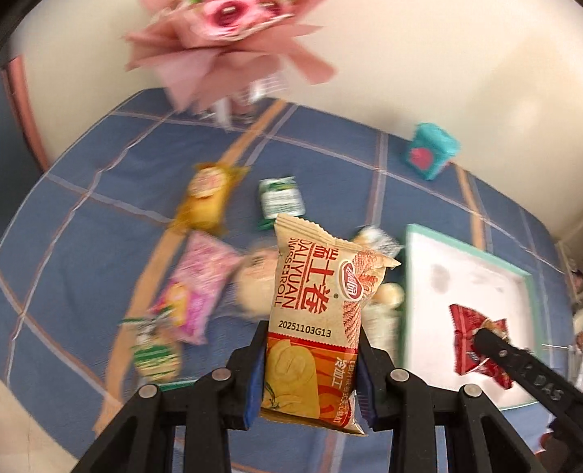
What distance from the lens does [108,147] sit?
1.184 ft

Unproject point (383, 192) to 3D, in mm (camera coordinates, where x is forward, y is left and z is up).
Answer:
(367, -142, 71)

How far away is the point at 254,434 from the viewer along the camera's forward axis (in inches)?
6.65

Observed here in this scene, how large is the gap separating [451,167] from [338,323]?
551 millimetres

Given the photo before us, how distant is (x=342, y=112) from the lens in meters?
0.491

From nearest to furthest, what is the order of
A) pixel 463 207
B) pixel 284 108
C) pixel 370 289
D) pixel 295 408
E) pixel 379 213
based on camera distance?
1. pixel 295 408
2. pixel 370 289
3. pixel 379 213
4. pixel 463 207
5. pixel 284 108

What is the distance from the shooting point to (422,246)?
31.6 cm

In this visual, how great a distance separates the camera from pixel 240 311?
236mm

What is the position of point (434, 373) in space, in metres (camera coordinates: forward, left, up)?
(0.217, -0.161, -0.152)

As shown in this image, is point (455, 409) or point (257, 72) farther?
point (257, 72)

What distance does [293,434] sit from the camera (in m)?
0.173

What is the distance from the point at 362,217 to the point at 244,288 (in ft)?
0.633

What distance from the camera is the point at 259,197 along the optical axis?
32.5cm

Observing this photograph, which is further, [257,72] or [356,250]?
[257,72]

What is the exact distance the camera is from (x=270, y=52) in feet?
0.830

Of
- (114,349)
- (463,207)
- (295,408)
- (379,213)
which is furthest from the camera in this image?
(463,207)

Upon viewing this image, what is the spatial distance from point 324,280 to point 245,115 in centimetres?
42.9

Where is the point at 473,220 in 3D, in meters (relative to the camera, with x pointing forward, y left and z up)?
(0.375, -0.337, 0.038)

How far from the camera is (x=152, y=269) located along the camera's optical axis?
0.247 metres

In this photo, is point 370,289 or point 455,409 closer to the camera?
point 455,409

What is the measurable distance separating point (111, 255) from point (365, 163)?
15.92 inches

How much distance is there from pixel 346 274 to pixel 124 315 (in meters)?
0.239

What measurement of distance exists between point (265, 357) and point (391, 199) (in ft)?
1.100
